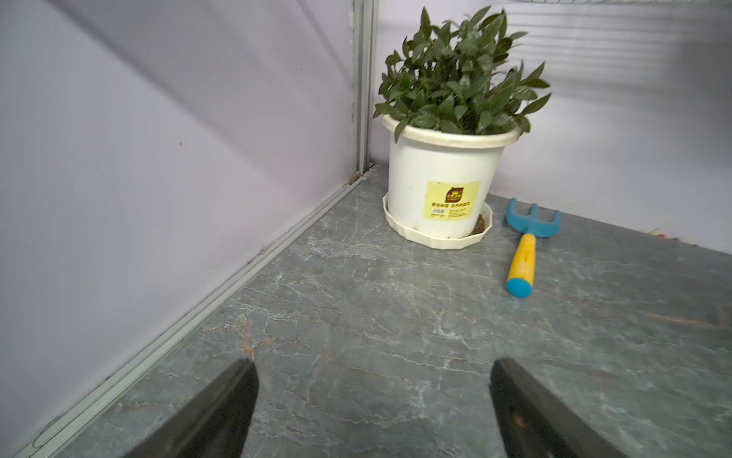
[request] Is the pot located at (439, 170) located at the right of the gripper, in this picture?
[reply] Yes
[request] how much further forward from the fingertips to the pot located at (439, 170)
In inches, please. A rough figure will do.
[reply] 9 inches
